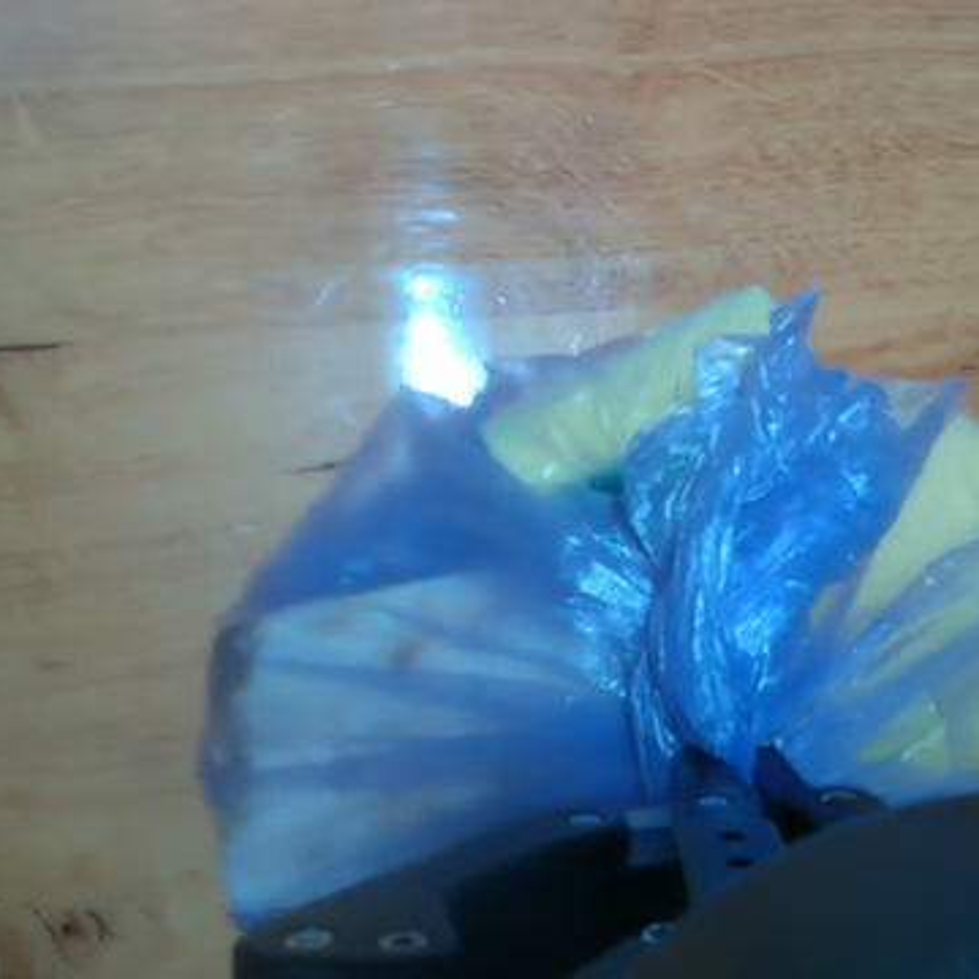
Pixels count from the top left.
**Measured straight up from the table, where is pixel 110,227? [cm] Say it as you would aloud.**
zero centimetres

